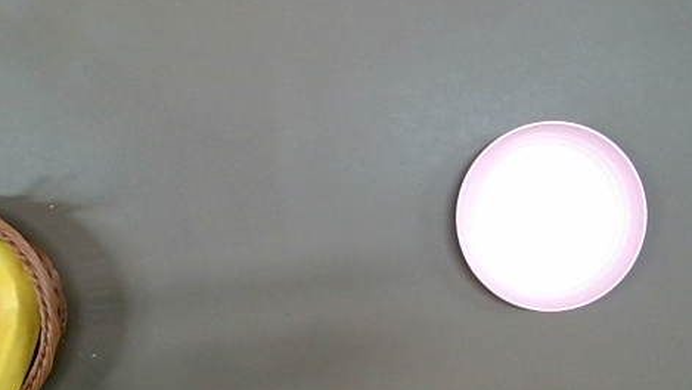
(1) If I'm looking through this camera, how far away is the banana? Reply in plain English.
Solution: The banana lies at roughly 22.5 inches from the camera.
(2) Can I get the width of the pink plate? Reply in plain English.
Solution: The estimated width of the pink plate is 7.9 inches.
